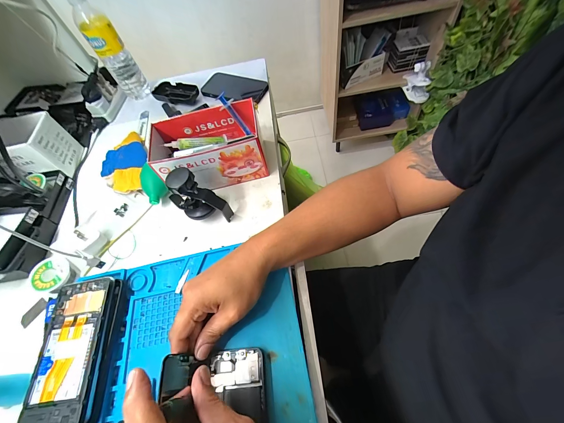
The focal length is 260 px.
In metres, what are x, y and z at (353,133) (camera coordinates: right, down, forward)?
(0.357, -0.391, 1.300)

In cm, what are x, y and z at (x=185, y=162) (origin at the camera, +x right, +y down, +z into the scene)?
(-14.6, -7.4, 39.3)

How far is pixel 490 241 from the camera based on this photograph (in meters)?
0.217

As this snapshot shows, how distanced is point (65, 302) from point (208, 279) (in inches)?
8.80

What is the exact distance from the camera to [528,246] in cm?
19.4

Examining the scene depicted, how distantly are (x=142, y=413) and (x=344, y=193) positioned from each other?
1.016 feet

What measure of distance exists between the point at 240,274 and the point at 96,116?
576 millimetres

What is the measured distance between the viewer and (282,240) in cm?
32.6

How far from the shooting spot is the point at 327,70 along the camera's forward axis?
124.4cm

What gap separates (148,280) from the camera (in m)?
0.386

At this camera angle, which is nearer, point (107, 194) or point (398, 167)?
point (398, 167)

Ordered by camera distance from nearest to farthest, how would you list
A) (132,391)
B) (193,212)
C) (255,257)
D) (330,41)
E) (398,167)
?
(132,391) < (255,257) < (398,167) < (193,212) < (330,41)

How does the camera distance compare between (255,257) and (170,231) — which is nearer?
(255,257)

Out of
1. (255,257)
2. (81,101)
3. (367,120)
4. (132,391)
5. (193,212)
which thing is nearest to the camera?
(132,391)

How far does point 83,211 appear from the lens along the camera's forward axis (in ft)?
1.577

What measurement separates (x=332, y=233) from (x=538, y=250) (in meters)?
0.202

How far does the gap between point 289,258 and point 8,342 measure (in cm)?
47.7

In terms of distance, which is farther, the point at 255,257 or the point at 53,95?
the point at 53,95

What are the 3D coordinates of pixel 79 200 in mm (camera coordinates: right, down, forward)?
(-390, -21, 498)

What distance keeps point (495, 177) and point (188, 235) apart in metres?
0.395

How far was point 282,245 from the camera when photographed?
326mm

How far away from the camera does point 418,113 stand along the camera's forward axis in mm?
1151

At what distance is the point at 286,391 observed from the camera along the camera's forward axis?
29.5 centimetres
